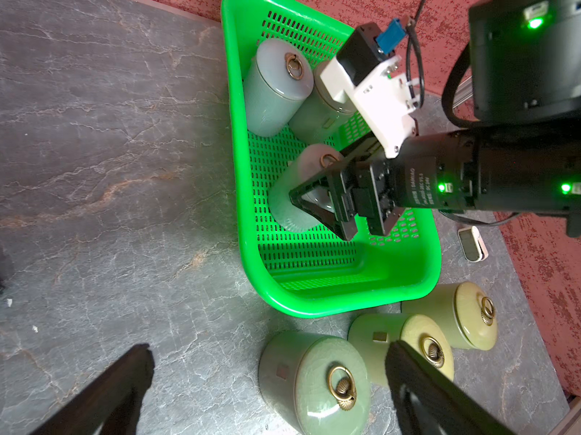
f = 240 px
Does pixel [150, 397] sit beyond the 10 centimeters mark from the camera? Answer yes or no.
yes
